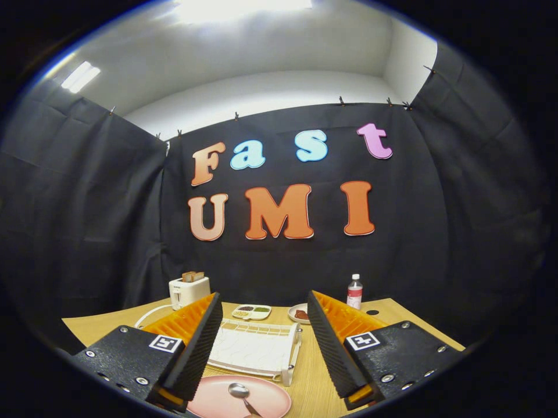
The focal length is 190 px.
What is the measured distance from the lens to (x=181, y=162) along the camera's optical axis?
1200mm

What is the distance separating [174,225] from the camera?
1.06m

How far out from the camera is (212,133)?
4.027 feet

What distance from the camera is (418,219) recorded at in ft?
2.56

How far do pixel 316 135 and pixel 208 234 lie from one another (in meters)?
0.91

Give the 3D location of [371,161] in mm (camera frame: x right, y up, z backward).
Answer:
(506, 296, -920)

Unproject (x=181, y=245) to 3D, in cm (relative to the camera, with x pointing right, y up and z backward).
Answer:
(-58.7, -24.9, -102.1)

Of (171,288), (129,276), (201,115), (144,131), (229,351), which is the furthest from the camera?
(201,115)

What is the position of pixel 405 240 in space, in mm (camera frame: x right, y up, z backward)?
(623, -164, -772)

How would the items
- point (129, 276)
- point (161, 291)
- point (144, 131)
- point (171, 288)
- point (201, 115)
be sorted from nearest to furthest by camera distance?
point (171, 288) < point (129, 276) < point (161, 291) < point (144, 131) < point (201, 115)

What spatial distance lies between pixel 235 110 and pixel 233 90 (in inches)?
15.86

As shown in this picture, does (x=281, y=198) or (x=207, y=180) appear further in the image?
(x=207, y=180)

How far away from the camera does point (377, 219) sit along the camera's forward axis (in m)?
0.83

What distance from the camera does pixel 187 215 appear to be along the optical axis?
1.07 m

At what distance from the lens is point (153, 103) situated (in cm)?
171.7

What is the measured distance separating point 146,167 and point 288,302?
131.0 centimetres

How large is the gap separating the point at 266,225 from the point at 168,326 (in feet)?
2.82

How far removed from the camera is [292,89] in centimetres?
134.8

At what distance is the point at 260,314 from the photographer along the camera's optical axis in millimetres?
632

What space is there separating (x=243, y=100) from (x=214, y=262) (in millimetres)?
1468

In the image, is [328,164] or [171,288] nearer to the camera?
[171,288]

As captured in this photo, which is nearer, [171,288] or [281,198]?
[171,288]

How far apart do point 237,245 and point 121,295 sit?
2.575ft
